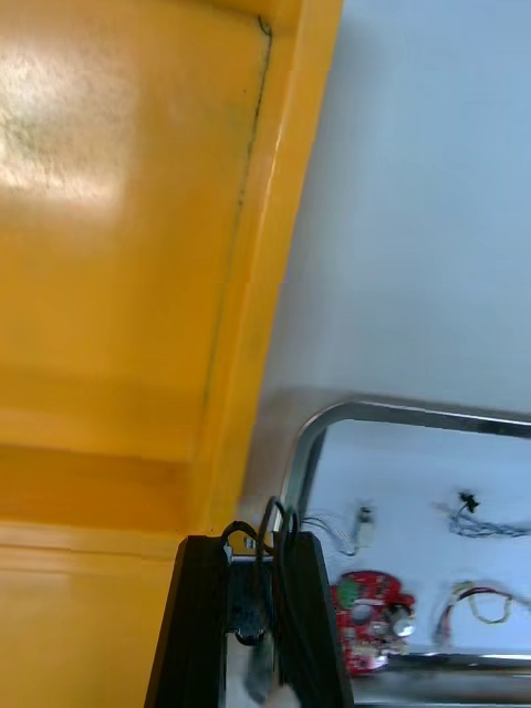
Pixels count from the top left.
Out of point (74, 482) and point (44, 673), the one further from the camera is point (44, 673).
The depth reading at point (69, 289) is 25.6 centimeters.
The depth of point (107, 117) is 23.5 centimeters.
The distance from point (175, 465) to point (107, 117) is 21.4 centimeters.
